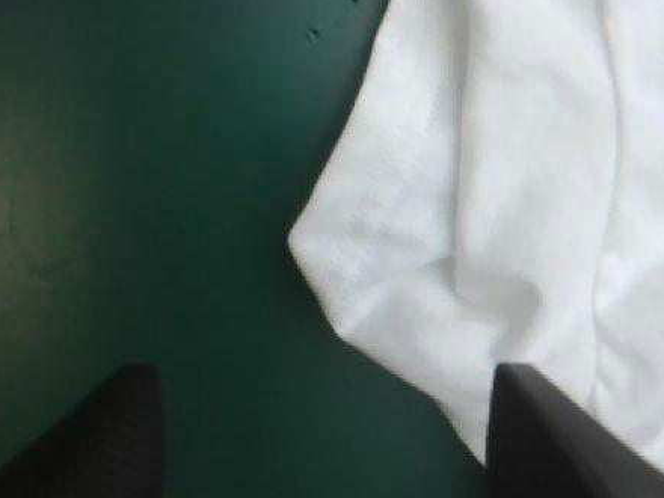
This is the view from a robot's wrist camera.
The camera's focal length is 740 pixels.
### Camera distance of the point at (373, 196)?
About 20.2 cm.

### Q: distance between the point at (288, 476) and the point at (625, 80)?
About 14.4 cm.

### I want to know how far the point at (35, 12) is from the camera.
About 19.3 cm.

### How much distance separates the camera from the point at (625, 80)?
About 20.2 cm.

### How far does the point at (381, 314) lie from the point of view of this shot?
About 20.5 cm.

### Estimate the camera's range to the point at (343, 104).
About 20.0 cm.

